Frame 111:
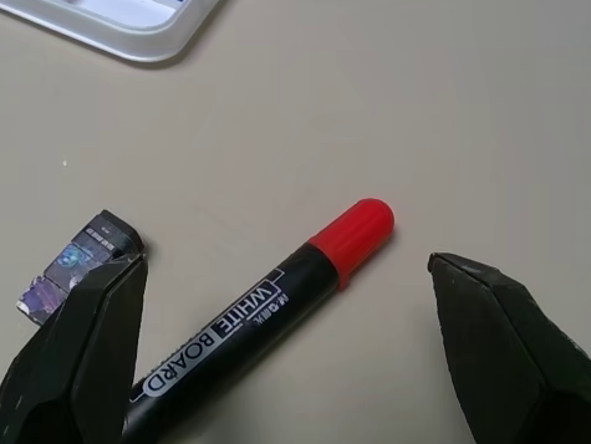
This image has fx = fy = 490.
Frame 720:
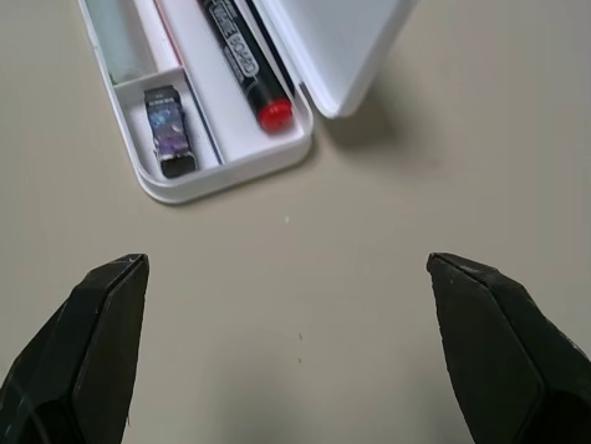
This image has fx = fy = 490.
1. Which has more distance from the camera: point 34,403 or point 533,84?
point 533,84
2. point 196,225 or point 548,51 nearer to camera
point 196,225
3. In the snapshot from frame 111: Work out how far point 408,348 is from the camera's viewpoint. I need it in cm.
16.0 cm
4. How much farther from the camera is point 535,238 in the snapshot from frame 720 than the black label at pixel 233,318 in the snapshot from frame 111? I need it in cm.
7.6 cm
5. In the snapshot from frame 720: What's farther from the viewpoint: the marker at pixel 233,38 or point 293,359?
the marker at pixel 233,38
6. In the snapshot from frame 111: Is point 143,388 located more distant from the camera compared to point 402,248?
no
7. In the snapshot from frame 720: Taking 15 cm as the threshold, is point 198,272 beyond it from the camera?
yes
